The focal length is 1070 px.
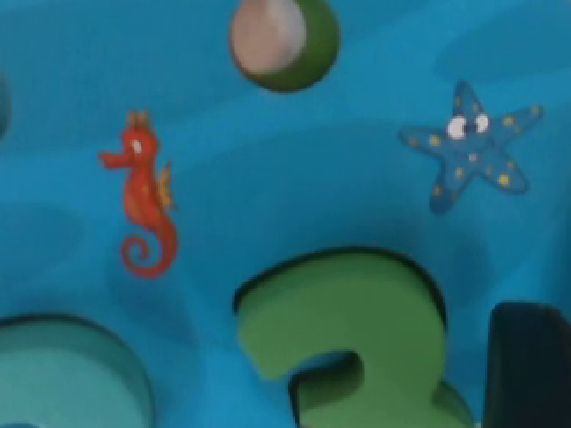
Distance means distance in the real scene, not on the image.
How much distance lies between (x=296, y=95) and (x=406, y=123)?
0.041 feet

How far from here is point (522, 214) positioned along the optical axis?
12.0cm

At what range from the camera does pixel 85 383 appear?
120mm

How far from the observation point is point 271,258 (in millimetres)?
122

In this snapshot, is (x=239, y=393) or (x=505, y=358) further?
(x=239, y=393)

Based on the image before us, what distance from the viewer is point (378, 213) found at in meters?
0.120

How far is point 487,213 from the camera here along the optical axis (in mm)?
120

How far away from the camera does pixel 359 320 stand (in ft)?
0.390

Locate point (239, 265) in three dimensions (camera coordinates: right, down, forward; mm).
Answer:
(-5, 6, 122)

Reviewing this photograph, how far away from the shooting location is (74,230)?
0.121m

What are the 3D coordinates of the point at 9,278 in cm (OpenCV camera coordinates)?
(-3.1, 0.7, 12.2)

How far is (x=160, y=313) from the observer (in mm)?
123

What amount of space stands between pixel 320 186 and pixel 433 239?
14mm

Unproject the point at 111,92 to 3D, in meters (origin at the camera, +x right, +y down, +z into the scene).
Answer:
(-0.019, -0.013, 0.116)

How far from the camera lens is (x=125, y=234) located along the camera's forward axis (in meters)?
0.121

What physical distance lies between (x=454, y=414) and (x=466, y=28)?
0.044 metres

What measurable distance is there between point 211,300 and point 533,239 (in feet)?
0.123
